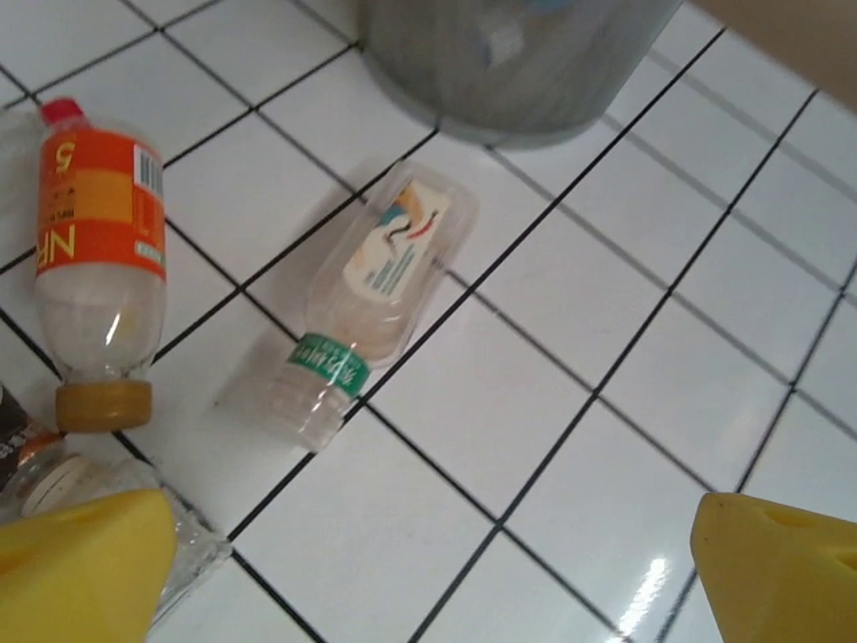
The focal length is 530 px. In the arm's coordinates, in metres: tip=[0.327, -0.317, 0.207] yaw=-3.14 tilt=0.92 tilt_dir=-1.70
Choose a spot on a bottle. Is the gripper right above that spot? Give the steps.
Bottle: at (99, 247)
Spot straight below the gripper: (365, 558)
Offset right in the picture ≈ -0.138 m
Offset up in the picture ≈ 0.132 m
Picture right, in the arm's axes = (cos(yaw), sin(yaw)) = (cos(-3.14), sin(-3.14)) = (-1.000, -0.002)
Picture up, in the arm's axes = (-sin(yaw), cos(yaw)) = (0.002, -1.000)
Move = offset right * picture right + offset up * picture up = -0.138 * (-1.000, -0.002) + 0.132 * (0.002, -1.000) = (0.138, -0.132) m
Target = tip + move = (0.327, -0.317) + (0.138, -0.132) = (0.465, -0.449) m
Distance to move = sqrt(0.138^2 + (-0.132)^2) = 0.191 m
Lined up (within 0.02 m)? 0.191 >= 0.02, so no
